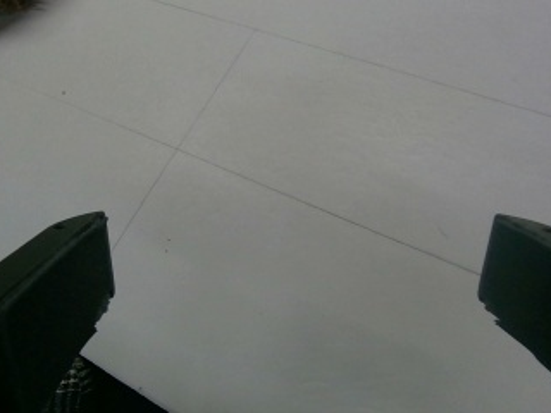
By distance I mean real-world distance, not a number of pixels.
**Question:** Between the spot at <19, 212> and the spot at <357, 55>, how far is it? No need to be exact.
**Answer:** 8 inches.

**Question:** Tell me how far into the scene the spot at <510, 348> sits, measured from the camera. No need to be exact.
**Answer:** 6 inches.

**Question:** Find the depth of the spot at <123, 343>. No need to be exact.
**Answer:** 7 inches.

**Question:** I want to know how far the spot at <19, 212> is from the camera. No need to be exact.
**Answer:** 8 inches.

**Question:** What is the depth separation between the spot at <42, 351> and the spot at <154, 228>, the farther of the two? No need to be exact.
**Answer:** 5 inches.

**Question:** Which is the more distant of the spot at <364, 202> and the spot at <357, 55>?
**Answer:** The spot at <357, 55>.

